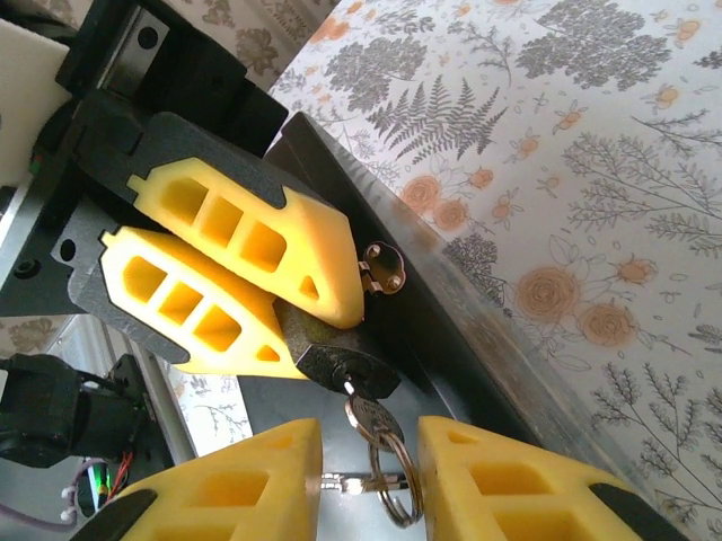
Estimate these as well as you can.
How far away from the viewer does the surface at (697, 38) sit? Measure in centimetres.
31.0 centimetres
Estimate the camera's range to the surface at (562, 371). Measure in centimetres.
27.3 centimetres
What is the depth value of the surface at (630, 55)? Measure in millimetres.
334 millimetres
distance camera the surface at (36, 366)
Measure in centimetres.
39.8 centimetres
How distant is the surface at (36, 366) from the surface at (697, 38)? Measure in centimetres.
60.0 centimetres
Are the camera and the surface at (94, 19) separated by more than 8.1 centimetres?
Yes
